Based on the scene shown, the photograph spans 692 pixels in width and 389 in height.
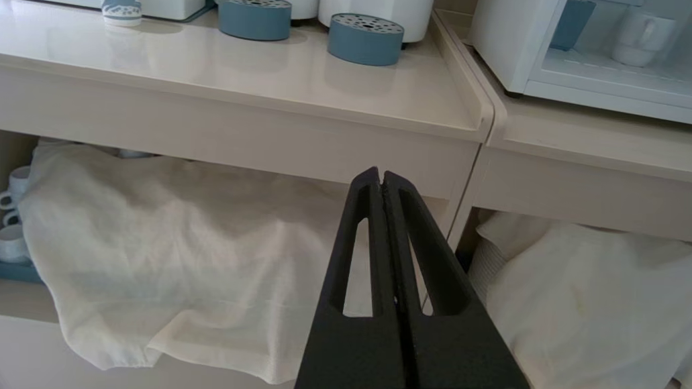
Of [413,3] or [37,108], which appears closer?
[37,108]

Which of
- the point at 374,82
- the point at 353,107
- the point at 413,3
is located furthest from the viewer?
the point at 413,3

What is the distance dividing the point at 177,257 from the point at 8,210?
0.386 meters

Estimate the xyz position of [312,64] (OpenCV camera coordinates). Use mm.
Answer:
(-48, -189, 639)

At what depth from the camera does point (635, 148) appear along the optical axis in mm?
560

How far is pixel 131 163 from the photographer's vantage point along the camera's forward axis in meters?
0.852

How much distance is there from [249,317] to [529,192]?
517mm

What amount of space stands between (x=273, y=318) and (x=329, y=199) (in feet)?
0.780

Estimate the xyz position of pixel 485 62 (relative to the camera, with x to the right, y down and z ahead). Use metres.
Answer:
(0.240, -0.228, 0.757)

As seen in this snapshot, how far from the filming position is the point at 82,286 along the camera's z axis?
2.583ft

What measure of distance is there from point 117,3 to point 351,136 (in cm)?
41.1

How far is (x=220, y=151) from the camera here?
0.558 m

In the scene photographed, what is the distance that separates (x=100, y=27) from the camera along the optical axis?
0.634m

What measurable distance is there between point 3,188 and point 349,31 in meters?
0.740

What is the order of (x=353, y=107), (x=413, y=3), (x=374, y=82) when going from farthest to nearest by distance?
(x=413, y=3) > (x=374, y=82) > (x=353, y=107)

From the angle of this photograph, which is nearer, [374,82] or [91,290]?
[374,82]

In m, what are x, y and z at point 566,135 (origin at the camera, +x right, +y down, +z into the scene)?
(0.283, -0.076, 0.562)

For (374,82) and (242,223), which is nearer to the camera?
(374,82)

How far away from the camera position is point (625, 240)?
0.726 m

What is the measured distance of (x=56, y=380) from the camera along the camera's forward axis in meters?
0.870

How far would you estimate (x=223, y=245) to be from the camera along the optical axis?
2.518 ft

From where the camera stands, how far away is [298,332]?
78.0 cm

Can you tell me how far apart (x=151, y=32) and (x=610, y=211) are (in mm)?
694
